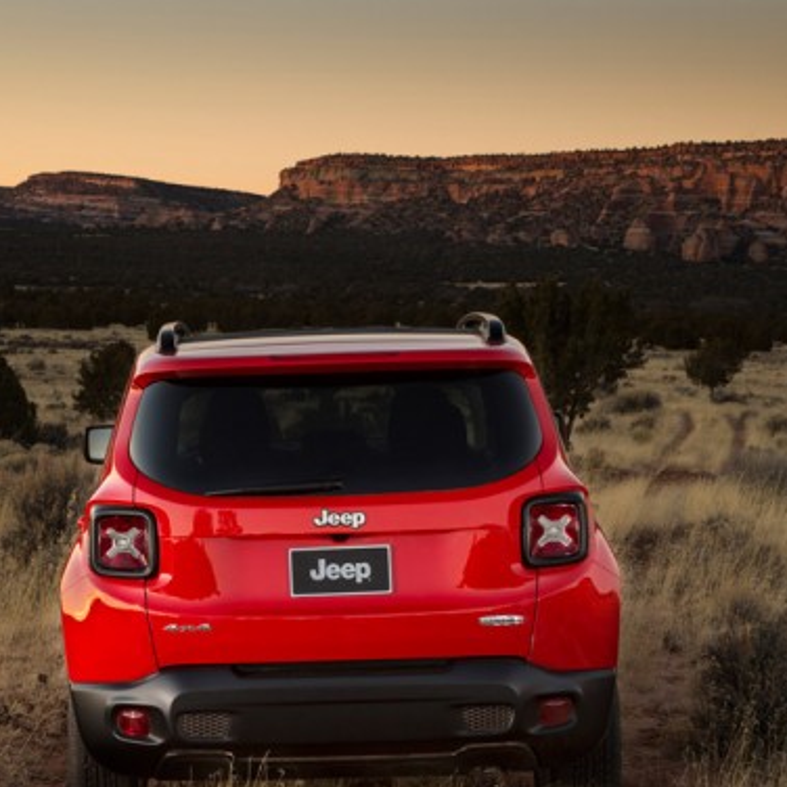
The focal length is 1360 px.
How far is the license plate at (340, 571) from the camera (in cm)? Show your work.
Opposite edges: (289, 573), (392, 569)
Real span ≈ 32.0 cm
Span in the image = √((392 - 289)² + (573 - 569)²) = 103 px
Distance = focal length · real span / span in the image = 1360 · 32.0 / 103 = 422.5 cm
